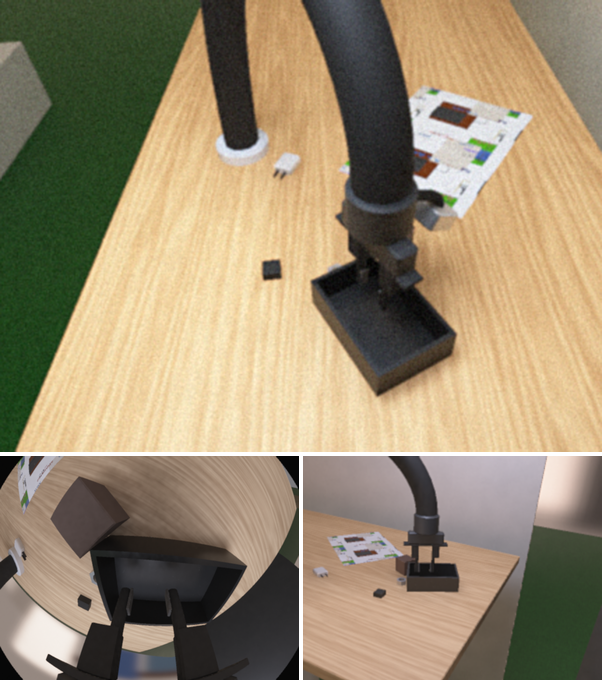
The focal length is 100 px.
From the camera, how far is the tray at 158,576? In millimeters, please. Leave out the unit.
133
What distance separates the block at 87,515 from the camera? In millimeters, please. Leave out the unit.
55
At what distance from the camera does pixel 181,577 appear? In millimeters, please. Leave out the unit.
134
